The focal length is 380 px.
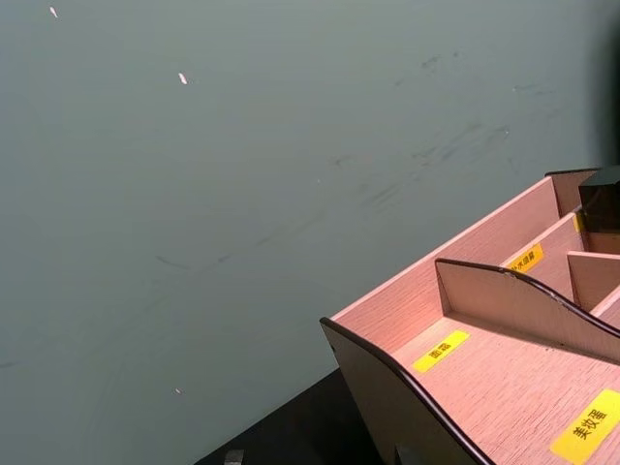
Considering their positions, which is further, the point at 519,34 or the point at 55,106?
the point at 519,34

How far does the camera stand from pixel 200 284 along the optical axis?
1.263 feet

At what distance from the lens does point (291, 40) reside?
391 mm

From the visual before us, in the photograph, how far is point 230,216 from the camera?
388 millimetres

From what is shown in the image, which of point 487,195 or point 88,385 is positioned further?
point 487,195

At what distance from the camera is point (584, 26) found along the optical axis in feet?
1.774

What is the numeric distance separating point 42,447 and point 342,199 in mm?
377

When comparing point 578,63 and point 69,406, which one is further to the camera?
point 578,63

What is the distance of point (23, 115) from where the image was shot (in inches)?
12.50

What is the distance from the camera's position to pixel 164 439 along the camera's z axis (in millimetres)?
389

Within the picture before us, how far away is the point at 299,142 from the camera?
40.6 cm

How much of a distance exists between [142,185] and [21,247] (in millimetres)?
113

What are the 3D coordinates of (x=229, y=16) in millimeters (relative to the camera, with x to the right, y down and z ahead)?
(-80, -203, 366)

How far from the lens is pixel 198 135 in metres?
0.369

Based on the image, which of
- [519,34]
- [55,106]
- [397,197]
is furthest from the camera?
[519,34]

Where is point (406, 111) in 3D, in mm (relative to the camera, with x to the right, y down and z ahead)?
(111, -135, 448)

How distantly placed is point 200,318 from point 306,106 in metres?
0.247

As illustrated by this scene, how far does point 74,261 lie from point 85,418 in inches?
6.04

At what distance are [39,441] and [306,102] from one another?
0.414 metres

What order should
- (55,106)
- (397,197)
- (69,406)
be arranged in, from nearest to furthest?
1. (55,106)
2. (69,406)
3. (397,197)

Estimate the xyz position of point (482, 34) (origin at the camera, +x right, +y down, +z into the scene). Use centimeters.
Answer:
(21.6, -24.3, 47.7)

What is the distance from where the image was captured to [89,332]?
354mm

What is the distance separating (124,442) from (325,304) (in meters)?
0.246
